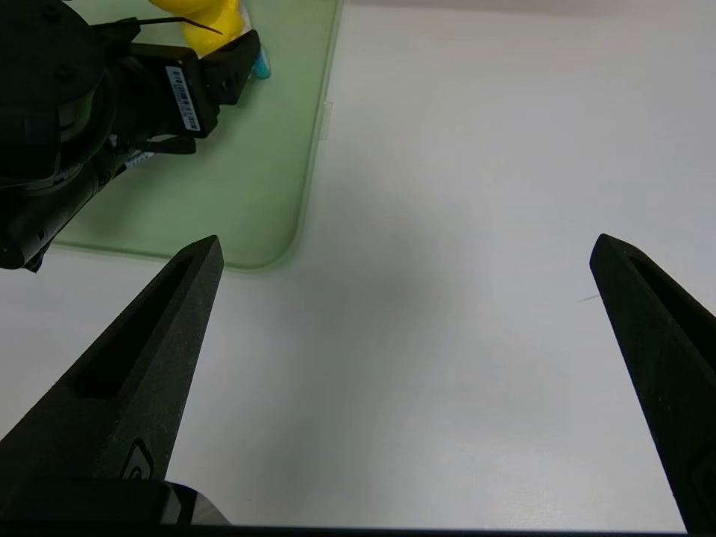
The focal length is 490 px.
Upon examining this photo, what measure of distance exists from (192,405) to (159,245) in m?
0.117

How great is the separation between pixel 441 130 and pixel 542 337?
0.159 meters

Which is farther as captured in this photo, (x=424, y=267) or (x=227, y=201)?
(x=227, y=201)

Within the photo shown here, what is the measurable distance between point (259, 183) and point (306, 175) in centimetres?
3.5

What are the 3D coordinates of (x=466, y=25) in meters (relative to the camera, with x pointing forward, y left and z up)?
(0.359, -0.081, 0.181)

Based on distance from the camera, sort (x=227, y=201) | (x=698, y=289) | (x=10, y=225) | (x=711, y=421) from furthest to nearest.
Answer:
(x=227, y=201)
(x=698, y=289)
(x=10, y=225)
(x=711, y=421)

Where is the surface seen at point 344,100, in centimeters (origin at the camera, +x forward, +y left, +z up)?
(36.0, 1.0, 12.5)

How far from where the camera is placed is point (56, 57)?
0.196 meters

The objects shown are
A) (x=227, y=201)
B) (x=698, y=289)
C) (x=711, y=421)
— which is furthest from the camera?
(x=227, y=201)

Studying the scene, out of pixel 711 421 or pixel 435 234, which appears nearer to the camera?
pixel 711 421

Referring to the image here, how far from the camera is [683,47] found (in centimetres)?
33.4

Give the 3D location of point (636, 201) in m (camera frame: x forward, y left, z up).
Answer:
(0.317, -0.184, 0.044)

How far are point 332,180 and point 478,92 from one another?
0.123m

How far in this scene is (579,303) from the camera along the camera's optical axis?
0.308m

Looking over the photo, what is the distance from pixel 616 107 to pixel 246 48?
25.4 cm

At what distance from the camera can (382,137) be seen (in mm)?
350

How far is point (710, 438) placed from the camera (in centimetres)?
7.1

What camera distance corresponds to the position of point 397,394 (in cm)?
31.2

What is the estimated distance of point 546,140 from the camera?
33.3 centimetres

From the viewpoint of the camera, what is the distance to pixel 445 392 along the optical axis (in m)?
0.308

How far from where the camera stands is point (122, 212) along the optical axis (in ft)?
1.195
